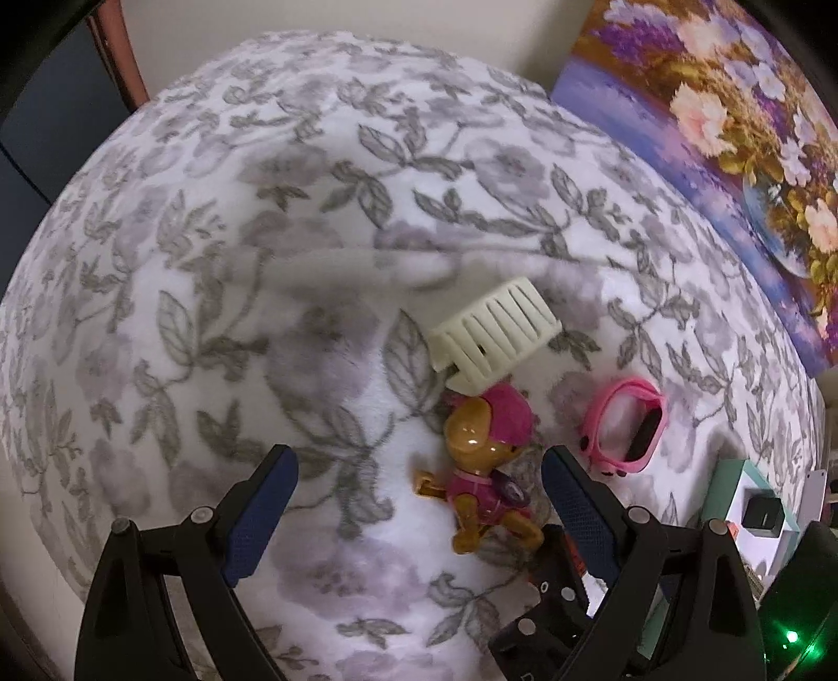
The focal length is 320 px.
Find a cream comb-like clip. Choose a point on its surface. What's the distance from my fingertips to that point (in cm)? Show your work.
Where the fingertips would meet: pixel (416, 443), depth ~ 13.1 cm
Cream comb-like clip: pixel (510, 322), depth ~ 12.4 cm
Forward = object depth - fingertip depth = 12.4 - 13.1 = -0.7 cm
Right of the fingertips ~ 3.7 cm
Down from the fingertips ~ -5.0 cm
Straight-line distance = sqrt(forward**2 + right**2 + down**2) = sqrt((-0.7)**2 + 3.7**2 + (-5.0)**2) = 6.3 cm
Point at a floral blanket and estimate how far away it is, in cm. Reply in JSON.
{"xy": [236, 282], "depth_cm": 16.2}
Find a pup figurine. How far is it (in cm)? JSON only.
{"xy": [487, 429], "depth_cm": 12.2}
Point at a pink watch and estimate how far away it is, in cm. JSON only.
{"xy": [635, 457], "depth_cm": 14.9}
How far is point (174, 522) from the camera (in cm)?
12.6
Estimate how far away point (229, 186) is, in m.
0.180
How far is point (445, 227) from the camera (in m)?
0.184
